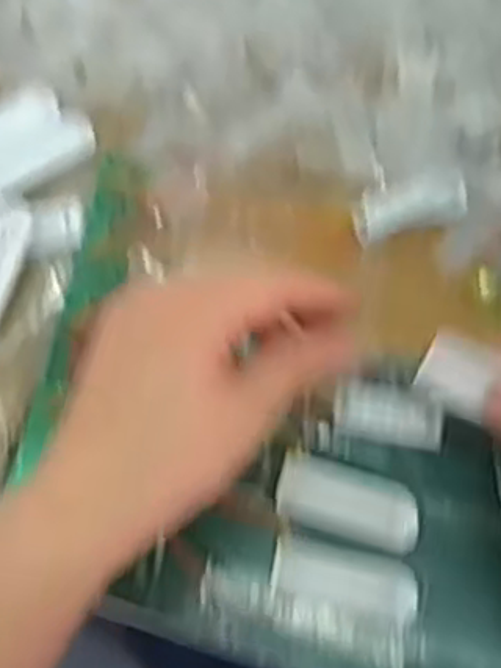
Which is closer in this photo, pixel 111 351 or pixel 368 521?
pixel 111 351

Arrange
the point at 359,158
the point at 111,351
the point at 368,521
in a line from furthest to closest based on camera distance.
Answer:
the point at 359,158 → the point at 368,521 → the point at 111,351

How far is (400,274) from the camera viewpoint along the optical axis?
46.0 centimetres

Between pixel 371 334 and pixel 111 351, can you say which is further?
pixel 371 334

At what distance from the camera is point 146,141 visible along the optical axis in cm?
47.0

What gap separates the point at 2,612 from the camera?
338mm

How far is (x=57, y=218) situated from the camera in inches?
18.02

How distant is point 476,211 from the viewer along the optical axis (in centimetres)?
46.1

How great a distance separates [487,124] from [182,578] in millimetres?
243

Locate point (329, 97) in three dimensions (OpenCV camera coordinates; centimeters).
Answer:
(3.9, -11.6, 47.5)

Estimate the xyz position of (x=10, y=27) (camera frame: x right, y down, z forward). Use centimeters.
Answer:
(-12.3, -15.6, 48.7)

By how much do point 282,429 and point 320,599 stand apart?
7.1 centimetres

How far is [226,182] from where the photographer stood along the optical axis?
467mm

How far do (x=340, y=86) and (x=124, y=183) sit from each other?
0.383 ft

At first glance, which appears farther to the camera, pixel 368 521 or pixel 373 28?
pixel 373 28

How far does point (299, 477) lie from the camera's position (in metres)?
0.43

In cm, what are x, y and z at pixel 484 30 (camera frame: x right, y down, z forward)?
(11.4, -14.7, 46.5)

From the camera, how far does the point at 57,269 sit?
0.46 m

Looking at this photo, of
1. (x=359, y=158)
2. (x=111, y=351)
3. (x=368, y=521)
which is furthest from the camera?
(x=359, y=158)

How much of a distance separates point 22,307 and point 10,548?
14.3 cm

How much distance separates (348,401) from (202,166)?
13.0 cm

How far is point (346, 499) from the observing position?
1.413 ft
